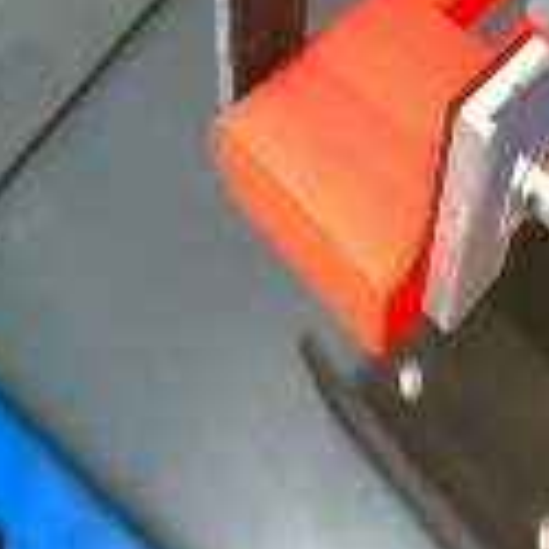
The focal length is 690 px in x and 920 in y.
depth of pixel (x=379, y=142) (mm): 150
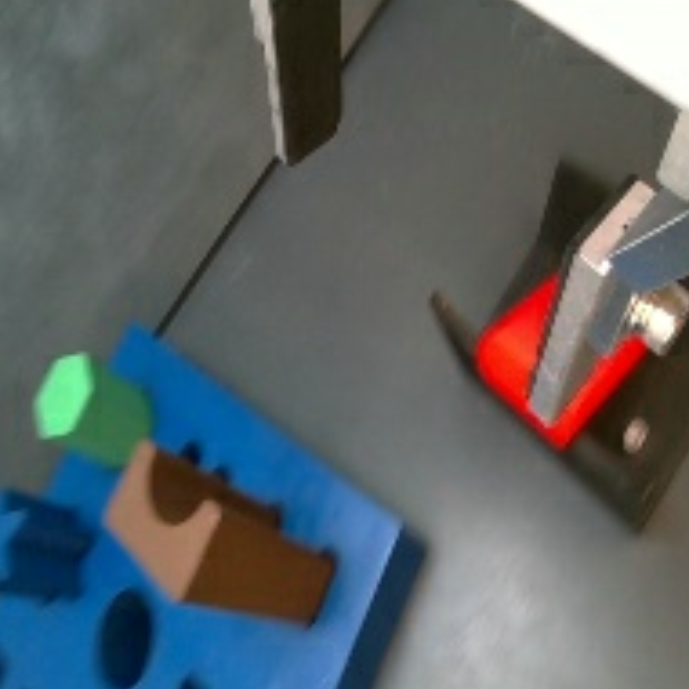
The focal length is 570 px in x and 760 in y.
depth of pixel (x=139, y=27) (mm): 421
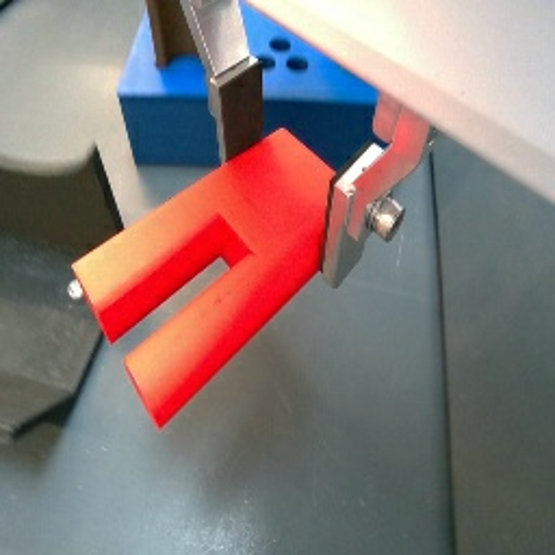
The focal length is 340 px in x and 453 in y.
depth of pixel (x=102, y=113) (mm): 313
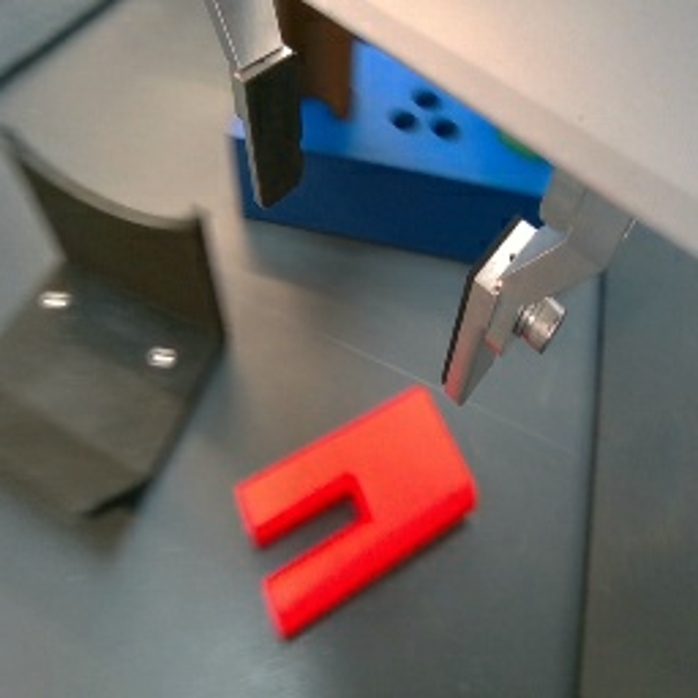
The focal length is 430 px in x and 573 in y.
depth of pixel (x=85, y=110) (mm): 351
